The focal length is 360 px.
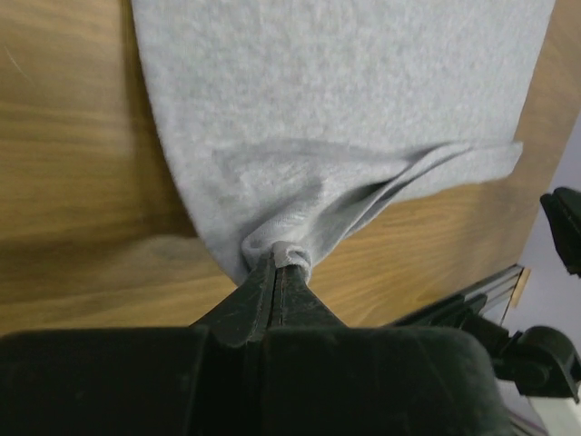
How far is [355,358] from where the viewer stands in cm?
3.2

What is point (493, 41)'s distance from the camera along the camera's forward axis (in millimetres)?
302

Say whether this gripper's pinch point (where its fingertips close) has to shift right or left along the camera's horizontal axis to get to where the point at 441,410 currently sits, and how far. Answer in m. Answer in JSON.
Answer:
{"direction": "right", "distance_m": 0.018}

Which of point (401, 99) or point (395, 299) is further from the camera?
point (395, 299)

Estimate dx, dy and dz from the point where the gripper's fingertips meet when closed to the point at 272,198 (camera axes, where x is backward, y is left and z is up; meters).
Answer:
(-0.030, 0.004, 0.029)

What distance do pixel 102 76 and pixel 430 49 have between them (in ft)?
0.702

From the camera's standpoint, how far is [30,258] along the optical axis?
12.5 cm

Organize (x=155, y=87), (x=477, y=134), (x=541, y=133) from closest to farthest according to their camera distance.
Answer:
(x=155, y=87) → (x=477, y=134) → (x=541, y=133)

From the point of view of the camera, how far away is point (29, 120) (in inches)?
4.38

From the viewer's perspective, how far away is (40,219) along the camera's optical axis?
0.404 feet

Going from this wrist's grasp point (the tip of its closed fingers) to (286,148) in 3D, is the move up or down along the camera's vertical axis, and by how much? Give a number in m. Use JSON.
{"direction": "up", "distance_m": 0.055}

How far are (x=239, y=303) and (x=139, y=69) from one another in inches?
3.72

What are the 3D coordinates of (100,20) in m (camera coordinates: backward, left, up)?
(-0.114, 0.063, 0.066)

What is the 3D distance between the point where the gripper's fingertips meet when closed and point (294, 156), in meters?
0.063

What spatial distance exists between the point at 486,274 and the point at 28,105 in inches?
24.10

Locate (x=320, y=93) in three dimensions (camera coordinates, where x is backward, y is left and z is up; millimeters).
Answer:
(-189, -15, 69)

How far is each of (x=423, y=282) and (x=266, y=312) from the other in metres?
0.339

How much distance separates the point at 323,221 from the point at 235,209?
0.198ft

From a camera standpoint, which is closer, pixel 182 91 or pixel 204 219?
pixel 182 91

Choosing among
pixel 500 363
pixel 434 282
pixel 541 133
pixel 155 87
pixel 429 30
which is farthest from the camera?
pixel 541 133

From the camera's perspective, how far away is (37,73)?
0.108m

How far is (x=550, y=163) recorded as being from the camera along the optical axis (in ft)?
1.969

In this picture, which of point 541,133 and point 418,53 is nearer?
point 418,53

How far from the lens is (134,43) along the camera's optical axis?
0.124m

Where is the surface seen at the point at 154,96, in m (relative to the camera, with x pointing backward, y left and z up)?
(-0.132, 0.052, 0.047)

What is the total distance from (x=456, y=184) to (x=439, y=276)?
12.6 centimetres

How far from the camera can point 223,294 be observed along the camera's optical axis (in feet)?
0.640
